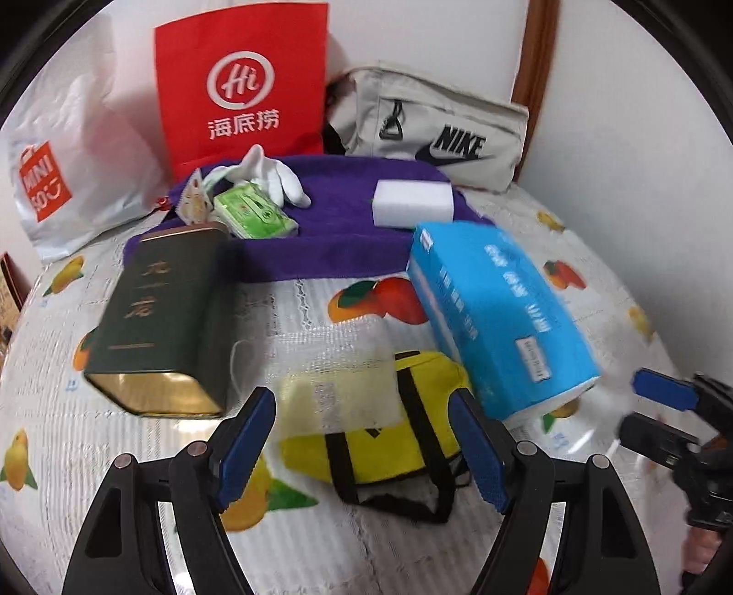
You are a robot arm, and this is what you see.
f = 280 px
Query: Where along the depth axis is the dark green tin near (165, 321), counting from the camera?
Result: about 11.8 cm
Query: Let me know the depth of the fruit-print bed sheet near (596, 330).
Result: about 23.4 cm
Query: Tell me: the blue tissue pack near (500, 316) or the grey Nike bag near (435, 128), which is nearer the camera?
Result: the blue tissue pack
Query: Tell me the distance from the camera to the white glove near (275, 174).
Result: about 27.1 cm
Query: From where this photo was taken, how far away is the white sponge block near (412, 202)?
Result: about 25.6 cm
Query: Let me know the depth of the point at (381, 539).
Result: about 11.6 cm
Query: What distance separates the white sponge block near (412, 202) from the dark green tin near (165, 321)?
Result: about 23.4 cm
